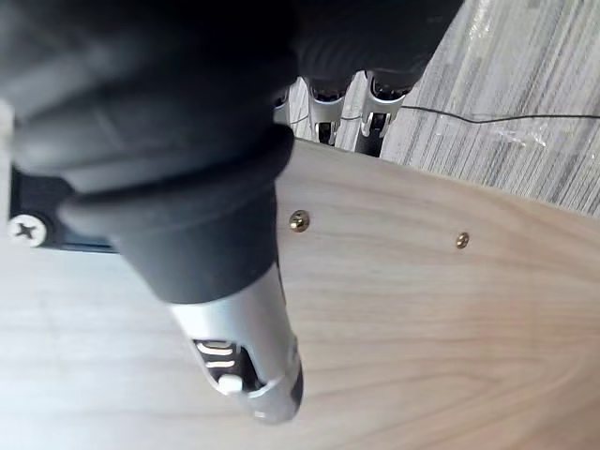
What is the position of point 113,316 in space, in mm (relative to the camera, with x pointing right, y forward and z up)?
(-56, 90, -25)

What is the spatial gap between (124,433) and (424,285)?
143mm

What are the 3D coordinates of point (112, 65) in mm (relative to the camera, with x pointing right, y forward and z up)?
(-22, 35, 21)

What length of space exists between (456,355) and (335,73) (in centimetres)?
18.3

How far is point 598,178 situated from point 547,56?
0.986 ft

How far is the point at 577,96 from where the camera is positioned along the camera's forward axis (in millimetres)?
589

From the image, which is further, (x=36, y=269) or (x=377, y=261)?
(x=377, y=261)

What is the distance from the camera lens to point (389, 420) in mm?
171

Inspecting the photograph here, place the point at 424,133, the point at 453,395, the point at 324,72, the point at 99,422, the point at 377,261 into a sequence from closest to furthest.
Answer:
the point at 324,72 < the point at 99,422 < the point at 377,261 < the point at 453,395 < the point at 424,133

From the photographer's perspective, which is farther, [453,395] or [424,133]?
[424,133]

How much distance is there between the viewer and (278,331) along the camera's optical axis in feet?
0.219

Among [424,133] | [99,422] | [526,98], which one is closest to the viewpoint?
[99,422]

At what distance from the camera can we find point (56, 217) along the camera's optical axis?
70mm

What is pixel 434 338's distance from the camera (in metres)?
0.166

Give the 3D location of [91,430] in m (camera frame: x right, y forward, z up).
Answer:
(-0.068, 0.095, -0.066)

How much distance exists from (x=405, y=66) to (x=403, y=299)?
111 millimetres

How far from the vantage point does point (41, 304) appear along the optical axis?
0.263ft

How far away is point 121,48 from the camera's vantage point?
0.112 feet

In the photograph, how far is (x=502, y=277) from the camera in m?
0.173

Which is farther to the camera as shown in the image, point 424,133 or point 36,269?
point 424,133

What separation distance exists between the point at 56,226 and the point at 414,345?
170 mm

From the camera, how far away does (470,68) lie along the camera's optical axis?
788 mm

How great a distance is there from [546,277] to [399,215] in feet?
0.463
